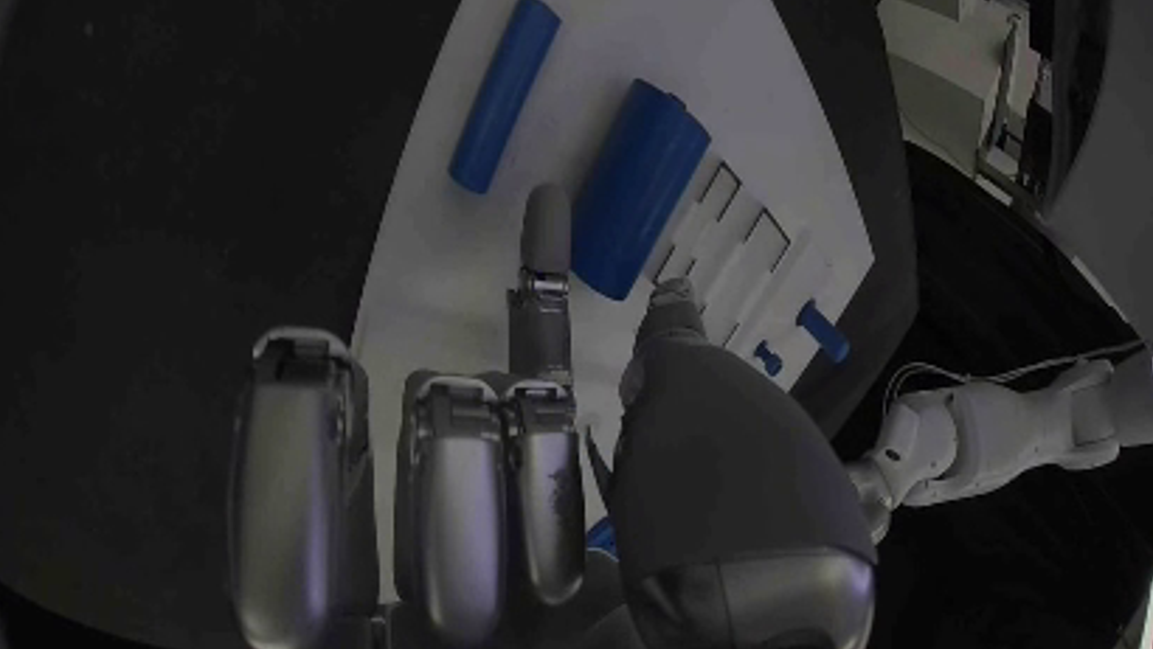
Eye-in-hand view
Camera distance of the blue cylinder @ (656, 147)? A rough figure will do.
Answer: 12 cm
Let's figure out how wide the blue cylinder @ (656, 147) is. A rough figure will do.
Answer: 3 cm
